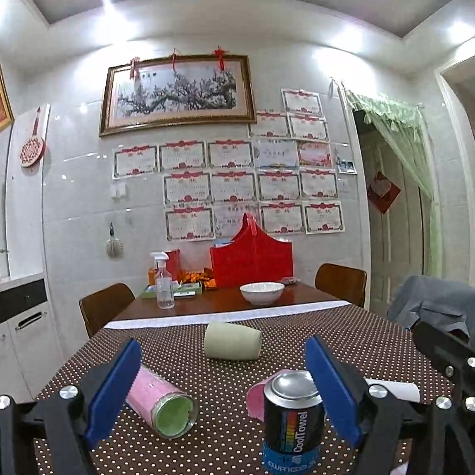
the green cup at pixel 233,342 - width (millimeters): 76
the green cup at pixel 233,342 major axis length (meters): 0.117
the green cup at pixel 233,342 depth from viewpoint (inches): 19.1
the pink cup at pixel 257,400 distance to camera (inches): 12.7
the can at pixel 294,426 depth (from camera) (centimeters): 19.4
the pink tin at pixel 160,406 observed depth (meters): 0.275
